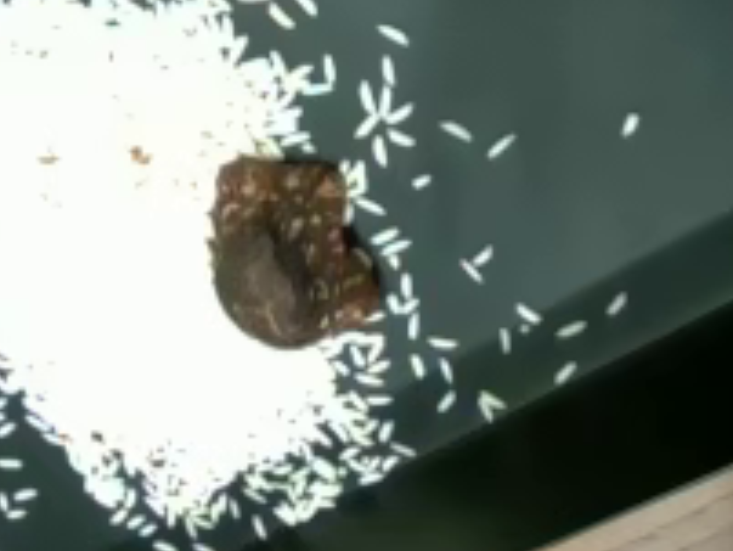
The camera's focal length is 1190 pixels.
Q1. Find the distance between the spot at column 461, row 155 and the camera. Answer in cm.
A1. roughly 24.7 centimeters

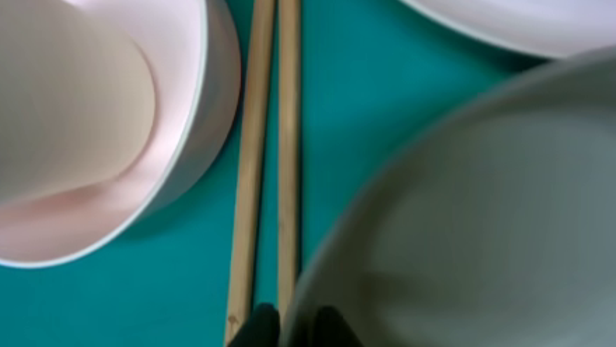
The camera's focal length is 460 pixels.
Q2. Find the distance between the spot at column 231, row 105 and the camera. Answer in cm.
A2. roughly 14.7 centimeters

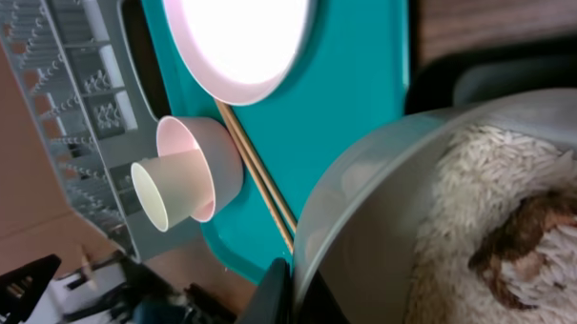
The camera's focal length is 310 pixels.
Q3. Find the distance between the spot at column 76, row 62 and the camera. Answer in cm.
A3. roughly 33.9 centimeters

